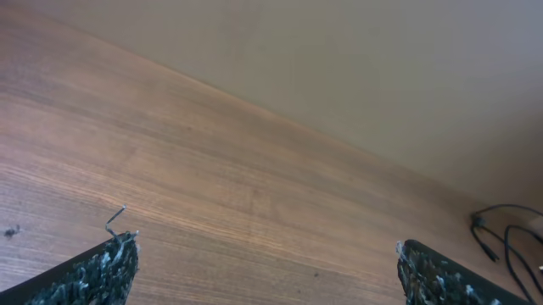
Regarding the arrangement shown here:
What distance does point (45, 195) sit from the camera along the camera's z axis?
25.0 cm

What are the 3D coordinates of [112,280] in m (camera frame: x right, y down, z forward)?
(-0.048, 0.038, 0.081)

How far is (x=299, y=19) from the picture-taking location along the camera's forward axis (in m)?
0.53

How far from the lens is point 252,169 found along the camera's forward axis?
42.8 centimetres

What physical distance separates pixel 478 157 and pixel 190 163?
2.482ft

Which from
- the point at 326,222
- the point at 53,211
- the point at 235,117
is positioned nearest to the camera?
the point at 53,211

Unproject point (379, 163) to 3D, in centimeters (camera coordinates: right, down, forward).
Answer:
(26.9, 2.6, 68.7)

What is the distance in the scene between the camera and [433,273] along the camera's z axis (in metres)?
0.08

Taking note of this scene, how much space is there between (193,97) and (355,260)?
39.2 cm

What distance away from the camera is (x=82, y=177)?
282 mm

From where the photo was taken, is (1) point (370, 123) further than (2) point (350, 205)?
Yes

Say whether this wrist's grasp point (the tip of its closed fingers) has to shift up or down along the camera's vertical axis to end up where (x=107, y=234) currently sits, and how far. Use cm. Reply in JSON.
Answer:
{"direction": "down", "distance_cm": 4.0}

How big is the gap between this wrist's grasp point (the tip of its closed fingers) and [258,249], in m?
0.23

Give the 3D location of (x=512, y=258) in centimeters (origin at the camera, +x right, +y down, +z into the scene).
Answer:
(53.4, 23.4, 60.4)

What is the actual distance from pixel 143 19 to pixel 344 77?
42.0 centimetres

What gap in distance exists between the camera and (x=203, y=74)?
586 millimetres

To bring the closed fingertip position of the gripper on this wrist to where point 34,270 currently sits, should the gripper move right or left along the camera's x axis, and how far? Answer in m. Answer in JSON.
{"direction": "left", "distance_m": 0.176}

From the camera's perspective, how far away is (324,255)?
1.155 ft

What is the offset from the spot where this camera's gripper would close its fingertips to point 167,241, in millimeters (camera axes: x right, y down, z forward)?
(-102, 54, 174)

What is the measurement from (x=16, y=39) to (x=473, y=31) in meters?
0.82

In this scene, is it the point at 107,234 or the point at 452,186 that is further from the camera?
the point at 452,186

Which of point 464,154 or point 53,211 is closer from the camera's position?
point 53,211

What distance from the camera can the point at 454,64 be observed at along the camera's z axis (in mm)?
591

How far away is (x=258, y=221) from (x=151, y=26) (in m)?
0.44

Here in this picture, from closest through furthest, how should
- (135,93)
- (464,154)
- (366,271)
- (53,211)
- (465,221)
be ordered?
1. (53,211)
2. (366,271)
3. (135,93)
4. (465,221)
5. (464,154)

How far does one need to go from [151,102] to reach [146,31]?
18.6 centimetres

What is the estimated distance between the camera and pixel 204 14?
0.52m
